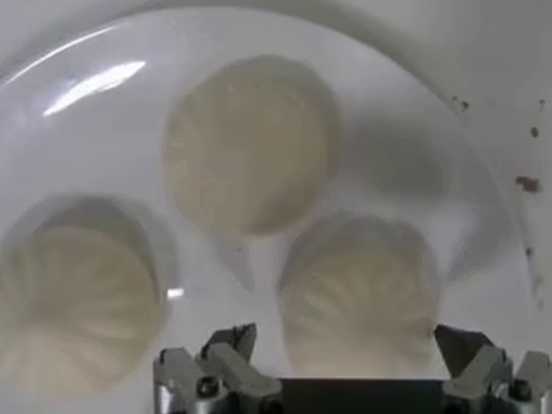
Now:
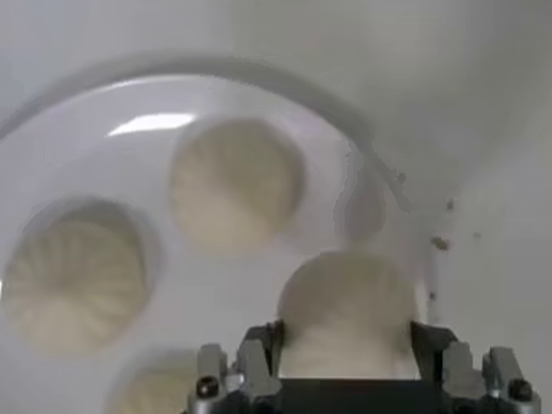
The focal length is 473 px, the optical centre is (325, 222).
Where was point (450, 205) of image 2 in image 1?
[533, 132]
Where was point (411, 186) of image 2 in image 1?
[480, 116]
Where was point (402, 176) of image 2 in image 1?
[467, 105]
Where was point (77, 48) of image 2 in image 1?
[18, 3]
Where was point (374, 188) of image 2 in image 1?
[432, 126]
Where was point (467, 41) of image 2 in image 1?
out of view
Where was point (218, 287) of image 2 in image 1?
[250, 286]
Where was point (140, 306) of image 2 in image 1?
[156, 324]
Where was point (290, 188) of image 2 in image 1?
[323, 141]
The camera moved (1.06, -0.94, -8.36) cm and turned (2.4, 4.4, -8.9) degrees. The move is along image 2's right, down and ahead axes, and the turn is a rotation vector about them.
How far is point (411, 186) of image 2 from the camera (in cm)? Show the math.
Match in image 1: (480, 116)
Lens distortion: small
Without the rotation = (480, 116) rotated by (-2.4, -4.4, 8.9) degrees = (452, 160)
Shift in x = 452 - 411 = 41 px
Pixels from centre = 452 - 325 = 127 px
Depth = (focal length * move right - pixels from centre * move ahead) / shift = (473 * 1.06 - 127 * (-8.36)) / 41 = (501.38 - (-1061.72)) / 41 = 1563.1 / 41 = 38.1 cm
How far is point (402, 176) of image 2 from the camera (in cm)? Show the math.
Match in image 1: (467, 105)
Lens distortion: small
Without the rotation = (467, 105) rotated by (-2.4, -4.4, 8.9) degrees = (442, 148)
Shift in x = 442 - 402 = 40 px
Pixels from centre = 442 - 325 = 117 px
Depth = (focal length * move right - pixels from centre * move ahead) / shift = (473 * 1.06 - 117 * (-8.36)) / 40 = (501.38 - (-978.12)) / 40 = 1479.5 / 40 = 37.0 cm
